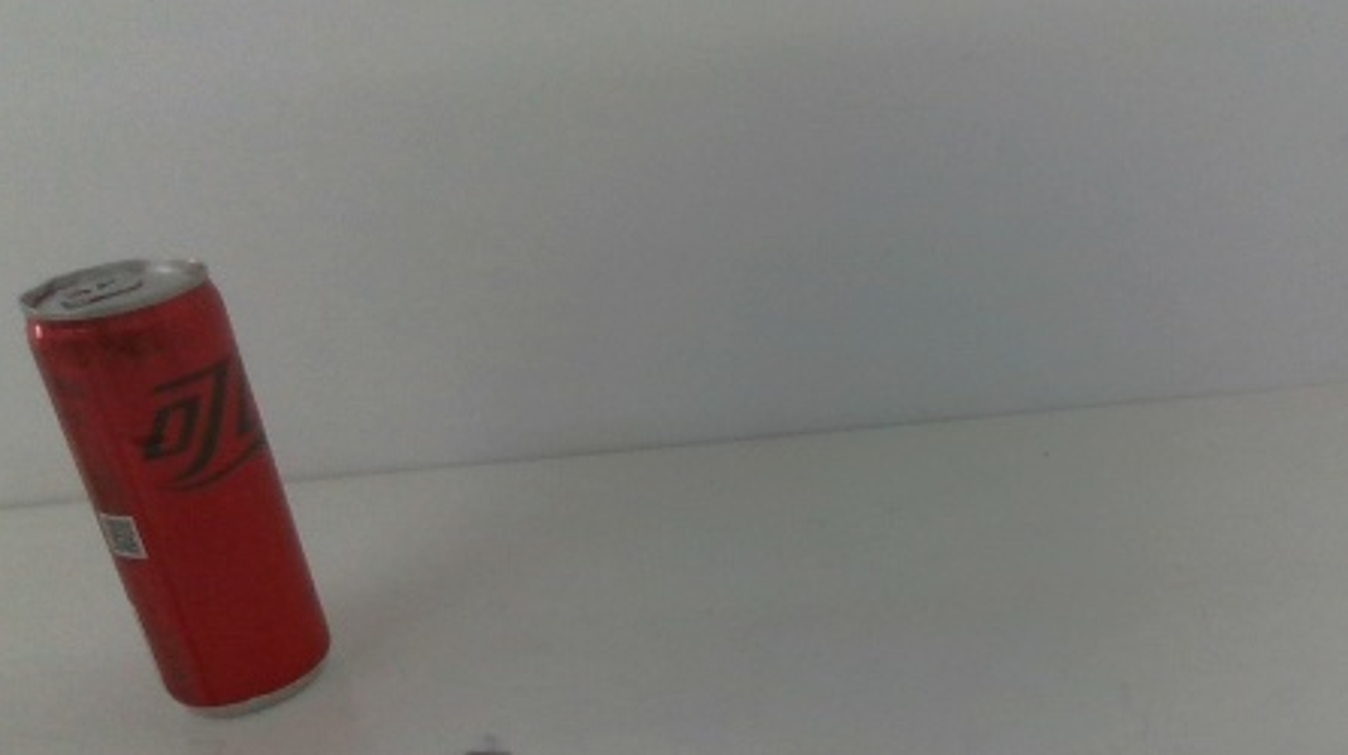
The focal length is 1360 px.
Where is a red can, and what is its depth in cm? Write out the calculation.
Location: (131, 330)
Edge pixels: (108, 267), (255, 708)
Size in pixels = √((255 − 108)² + (708 − 267)²) = 465 px
Actual size ≈ 15.4 cm
Distance = focal length × actual size / size in pixels = 1360 × 15.4 / 465 = 45.0 cm
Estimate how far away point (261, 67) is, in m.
0.572
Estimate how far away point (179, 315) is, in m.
0.423
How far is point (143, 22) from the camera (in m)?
0.563
